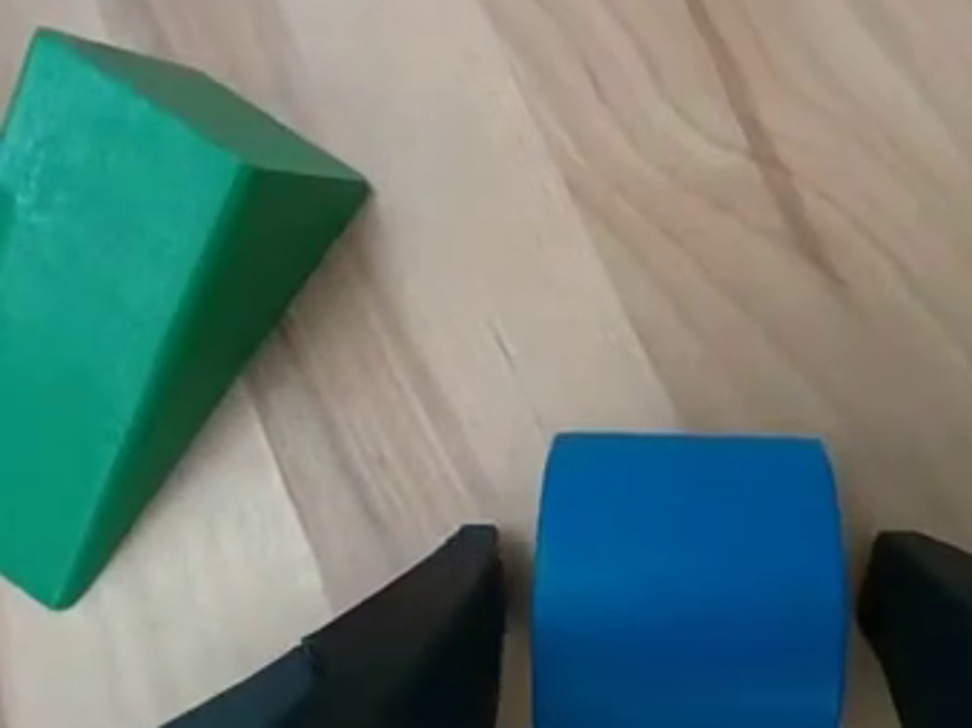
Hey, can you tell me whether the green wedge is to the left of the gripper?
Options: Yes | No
Yes
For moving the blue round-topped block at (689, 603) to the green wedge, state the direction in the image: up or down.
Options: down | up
up
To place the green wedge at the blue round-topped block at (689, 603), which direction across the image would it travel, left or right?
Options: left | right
right
